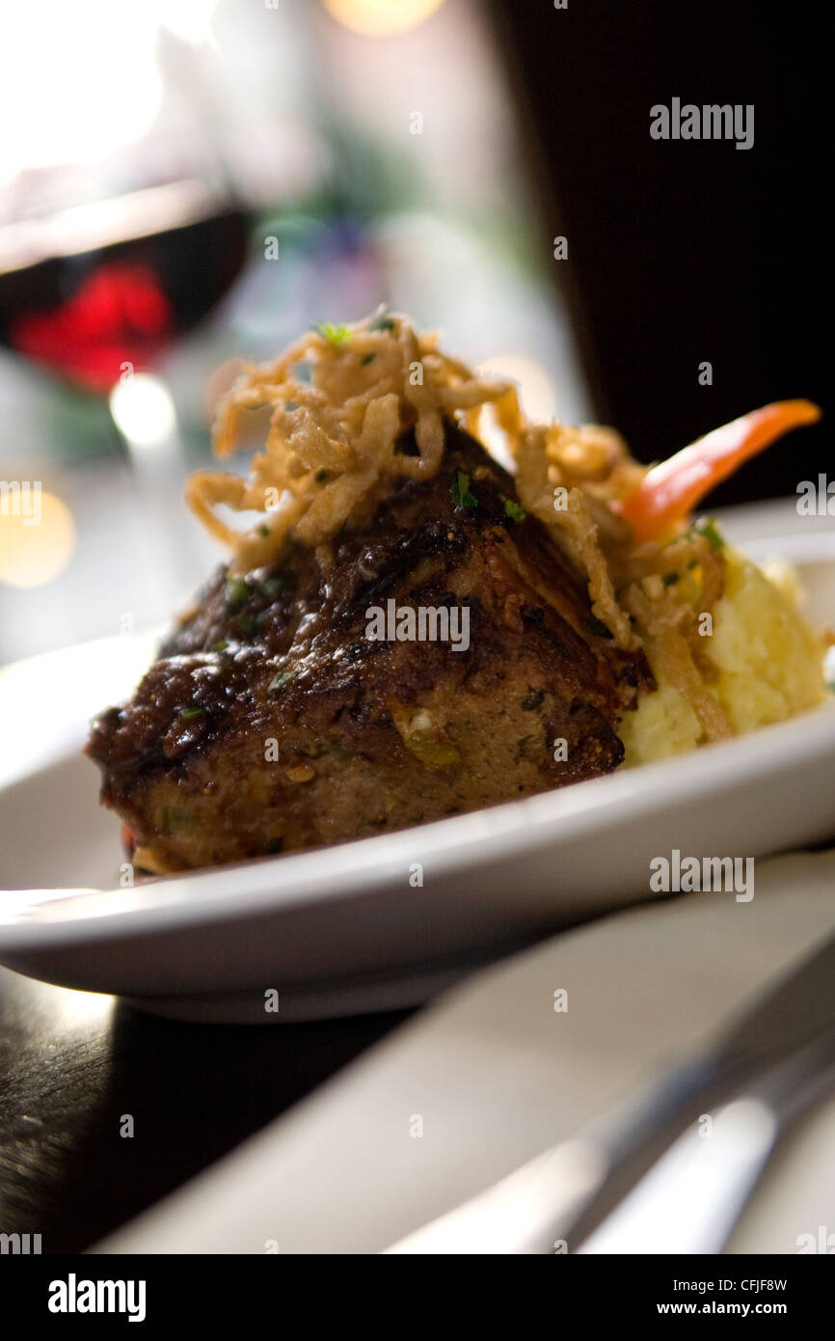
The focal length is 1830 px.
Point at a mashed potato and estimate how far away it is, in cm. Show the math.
Pixel: (742, 666)
Edge pixels: (625, 764), (796, 606)
Apparent span = √((796 - 625)² + (764 - 606)²) = 233 px
Physical span ≈ 4.5 cm
Distance = focal length × physical span / apparent span = 1830 × 4.5 / 233 = 35.3 cm
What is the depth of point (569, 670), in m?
0.313
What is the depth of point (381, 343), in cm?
34.7
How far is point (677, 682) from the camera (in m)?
0.333
